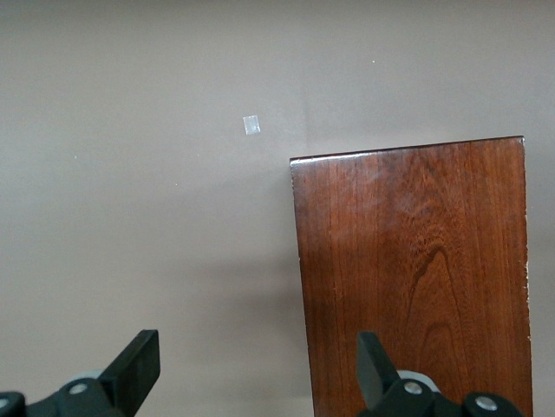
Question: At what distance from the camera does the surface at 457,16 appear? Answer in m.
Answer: Roughly 0.550m.

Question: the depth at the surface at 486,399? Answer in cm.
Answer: Around 9.6cm.

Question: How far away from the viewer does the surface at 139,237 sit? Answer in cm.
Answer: It's 59.6cm away.

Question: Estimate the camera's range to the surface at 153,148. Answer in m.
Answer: That's 0.581m.

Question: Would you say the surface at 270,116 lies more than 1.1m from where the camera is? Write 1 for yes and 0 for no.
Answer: 0

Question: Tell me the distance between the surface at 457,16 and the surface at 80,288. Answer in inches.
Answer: Somewhere around 31.7in.

